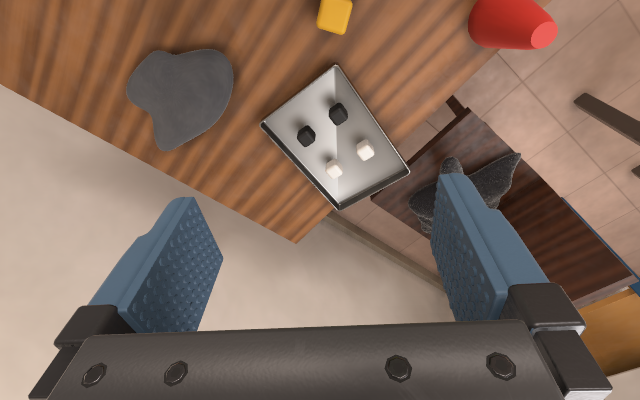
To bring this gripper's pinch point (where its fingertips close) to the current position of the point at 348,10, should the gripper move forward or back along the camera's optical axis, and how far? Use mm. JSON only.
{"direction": "forward", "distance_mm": 403}

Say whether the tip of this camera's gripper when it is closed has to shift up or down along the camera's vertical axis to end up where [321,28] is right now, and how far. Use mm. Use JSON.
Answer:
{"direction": "up", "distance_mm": 316}

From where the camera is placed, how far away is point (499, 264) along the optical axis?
0.079 meters

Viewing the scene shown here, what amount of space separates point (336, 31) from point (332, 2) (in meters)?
0.045

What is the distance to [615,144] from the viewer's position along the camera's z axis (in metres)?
1.601

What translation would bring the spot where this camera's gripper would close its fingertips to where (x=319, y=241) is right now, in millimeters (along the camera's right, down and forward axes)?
(-2, 224, 1603)

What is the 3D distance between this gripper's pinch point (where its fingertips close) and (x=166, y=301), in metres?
0.062

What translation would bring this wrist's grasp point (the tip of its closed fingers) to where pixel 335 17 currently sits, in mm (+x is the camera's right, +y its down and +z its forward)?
(28, -328, 409)

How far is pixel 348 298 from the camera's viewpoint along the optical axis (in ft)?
5.195

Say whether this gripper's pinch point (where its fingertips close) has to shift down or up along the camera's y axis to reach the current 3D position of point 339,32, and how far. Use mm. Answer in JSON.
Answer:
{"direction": "up", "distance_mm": 310}

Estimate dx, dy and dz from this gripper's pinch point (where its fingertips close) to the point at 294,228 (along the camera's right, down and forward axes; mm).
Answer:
(-76, 77, 801)

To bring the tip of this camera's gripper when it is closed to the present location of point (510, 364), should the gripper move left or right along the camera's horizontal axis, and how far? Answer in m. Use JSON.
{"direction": "right", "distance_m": 0.034}

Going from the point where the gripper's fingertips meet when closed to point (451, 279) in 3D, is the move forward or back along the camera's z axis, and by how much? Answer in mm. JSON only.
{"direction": "back", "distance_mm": 25}

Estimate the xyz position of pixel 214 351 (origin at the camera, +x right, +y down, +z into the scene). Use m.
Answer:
(-0.022, 0.031, 0.064)

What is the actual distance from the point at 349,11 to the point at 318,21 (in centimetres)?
5.6

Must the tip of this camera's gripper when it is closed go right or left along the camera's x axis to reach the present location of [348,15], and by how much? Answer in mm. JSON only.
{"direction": "right", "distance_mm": 51}

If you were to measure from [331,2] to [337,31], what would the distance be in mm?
46

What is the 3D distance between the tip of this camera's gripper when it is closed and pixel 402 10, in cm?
59.5

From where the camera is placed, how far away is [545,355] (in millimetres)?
63

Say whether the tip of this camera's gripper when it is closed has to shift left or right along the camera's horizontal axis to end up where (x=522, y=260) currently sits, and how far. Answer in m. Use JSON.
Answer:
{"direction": "right", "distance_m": 0.053}
